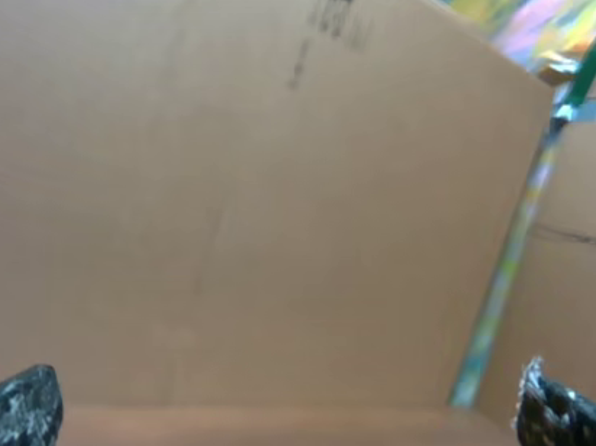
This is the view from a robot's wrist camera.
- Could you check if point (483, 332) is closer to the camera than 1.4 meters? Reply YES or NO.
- YES
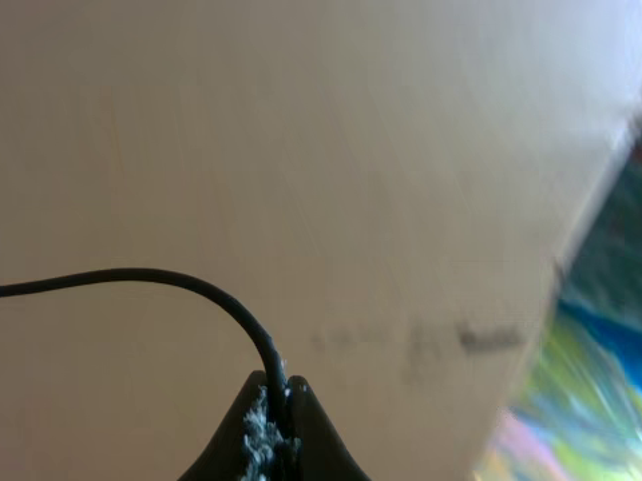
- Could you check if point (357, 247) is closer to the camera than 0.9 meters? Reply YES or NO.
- YES
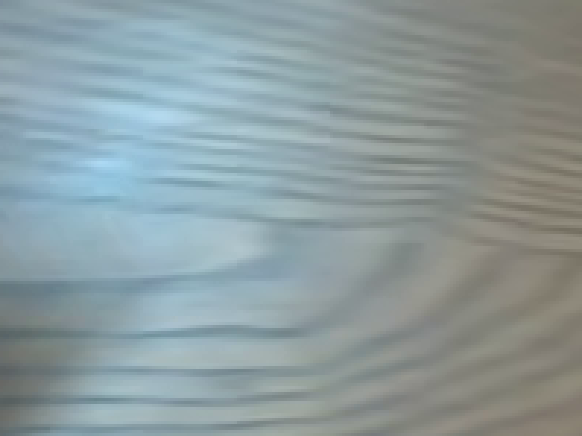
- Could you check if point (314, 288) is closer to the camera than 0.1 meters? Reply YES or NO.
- NO
